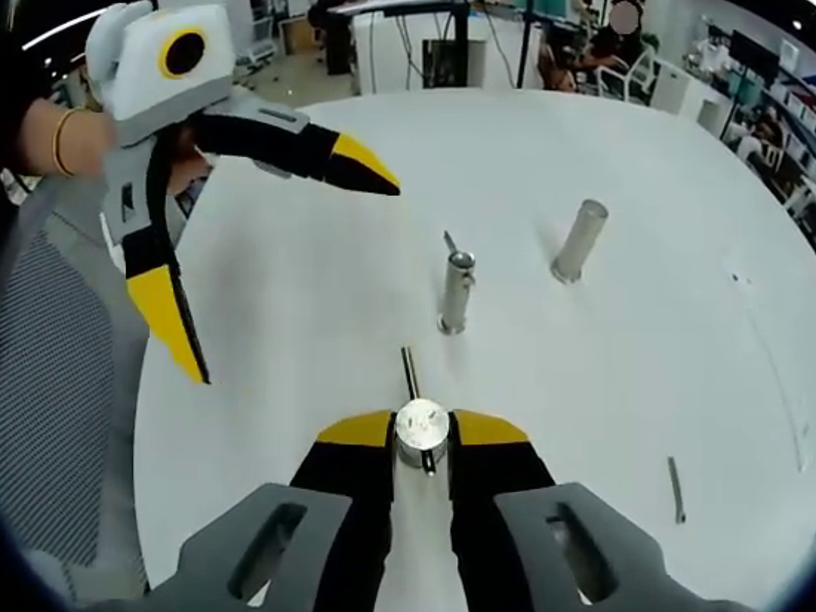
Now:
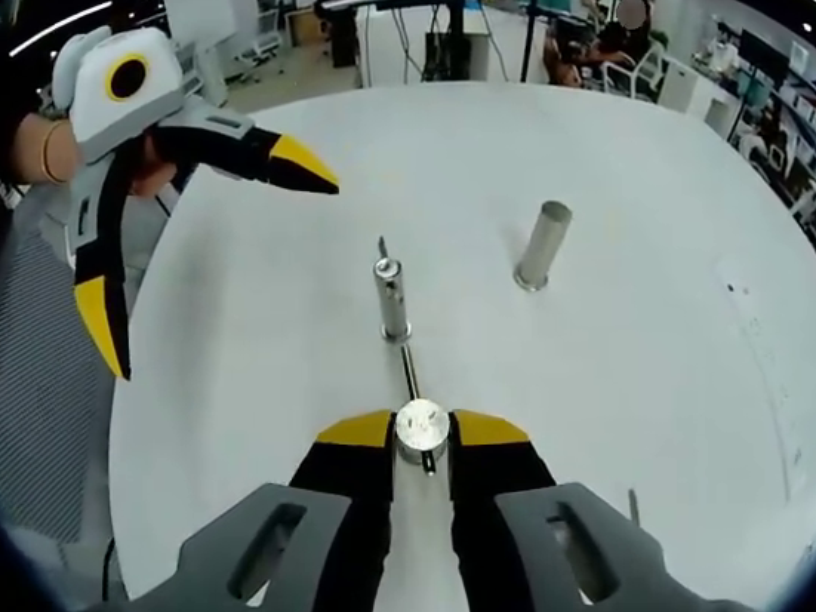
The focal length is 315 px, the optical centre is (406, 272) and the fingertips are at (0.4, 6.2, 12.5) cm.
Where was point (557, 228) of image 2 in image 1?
[597, 224]
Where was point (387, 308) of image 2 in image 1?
[453, 300]
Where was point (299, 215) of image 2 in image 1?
[337, 215]
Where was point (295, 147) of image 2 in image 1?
[356, 146]
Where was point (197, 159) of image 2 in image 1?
[242, 153]
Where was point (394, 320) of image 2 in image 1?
[455, 312]
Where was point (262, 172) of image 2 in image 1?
[319, 170]
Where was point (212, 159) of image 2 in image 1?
[261, 153]
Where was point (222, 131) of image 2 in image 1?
[277, 124]
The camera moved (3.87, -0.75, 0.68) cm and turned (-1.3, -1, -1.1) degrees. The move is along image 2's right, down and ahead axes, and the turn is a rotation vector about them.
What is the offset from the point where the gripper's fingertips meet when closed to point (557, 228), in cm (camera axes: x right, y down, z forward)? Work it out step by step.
Same point in image 1: (597, 224)
Lens distortion: too large to triangulate
Estimated depth ≈ 16.5 cm
Right of the camera ≈ 8.7 cm
Down from the camera ≈ -2.5 cm
Offset = (right, down, depth) − fingertips = (8.7, -2.5, 16.5) − (0.4, 6.2, 12.5) = (8.3, -8.7, 4.0) cm
Between the fingers? no
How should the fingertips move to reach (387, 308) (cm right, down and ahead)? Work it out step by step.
Same point in image 1: (453, 300)
Lens distortion: small
With the camera's turn undone = (453, 300) rotated by (1.3, 1, 1.1) degrees = (458, 294)
Parallax in x = 458 − 387 = 71 px
Pixels from centre = 458 − 406 = 52 px
Depth = (focal length × move right − pixels from centre × move ahead) / parallax = (315 × 3.87 − 52 × 0.68) / 71 = (1219.05 − 35.36) / 71 = 1183.69 / 71 = 16.7 cm
Right of the camera = (x − centre x) × depth / focal length = (387 − 406) × 16.7 / 315 = -1.0 cm
Down from the camera = (y − centre y) × depth / focal length = (308 − 272) × 16.7 / 315 = 1.9 cm
Offset = (right, down, depth) − fingertips = (-1.0, 1.9, 16.7) − (0.4, 6.2, 12.5) = (-1.4, -4.3, 4.2) cm
Between the fingers? no
